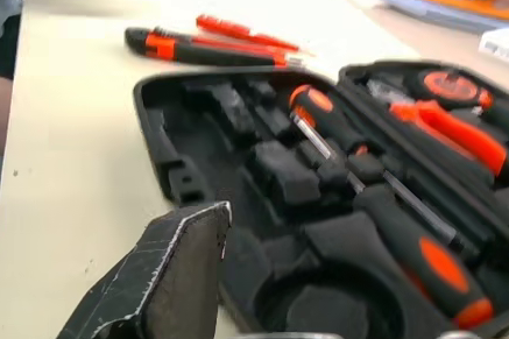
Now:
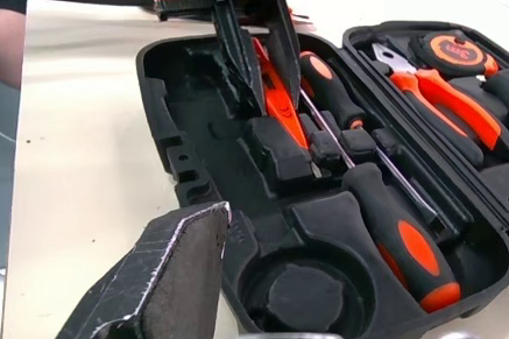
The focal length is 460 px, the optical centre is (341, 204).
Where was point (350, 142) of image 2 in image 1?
[357, 167]
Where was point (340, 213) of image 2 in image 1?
[356, 233]
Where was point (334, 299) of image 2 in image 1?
[358, 322]
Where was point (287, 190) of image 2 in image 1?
[296, 214]
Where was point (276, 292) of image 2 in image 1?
[295, 315]
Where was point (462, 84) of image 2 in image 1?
[462, 114]
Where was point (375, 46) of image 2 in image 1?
[371, 82]
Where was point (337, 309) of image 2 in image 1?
[362, 331]
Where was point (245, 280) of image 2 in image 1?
[260, 302]
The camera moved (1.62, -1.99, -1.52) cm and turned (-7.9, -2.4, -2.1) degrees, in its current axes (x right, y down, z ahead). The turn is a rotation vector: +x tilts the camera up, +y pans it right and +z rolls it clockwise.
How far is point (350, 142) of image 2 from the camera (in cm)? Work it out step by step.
Match in image 1: (357, 167)
Lens distortion: small
With the camera's turn undone = (357, 167) rotated by (7.9, 2.4, 2.1) degrees = (379, 103)
Parallax in y = 103 - 142 = -39 px
Pixels from centre = 103 - 204 = -101 px
Depth = (focal length × move down - pixels from centre × move ahead) / parallax = (460 × (-1.99) - (-101) × (-1.52)) / (-39) = (-915.4 - 153.52) / (-39) = -1068.92 / (-39) = 27.4 cm
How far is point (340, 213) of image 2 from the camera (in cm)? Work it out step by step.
Match in image 1: (356, 233)
Lens distortion: small
With the camera's turn undone = (356, 233) rotated by (7.9, 2.4, 2.1) degrees = (375, 170)
Parallax in y = 170 - 213 = -43 px
Pixels from centre = 170 - 204 = -34 px
Depth = (focal length × move down - pixels from centre × move ahead) / parallax = (460 × (-1.99) - (-34) × (-1.52)) / (-43) = (-915.4 - 51.68) / (-43) = -967.08 / (-43) = 22.5 cm
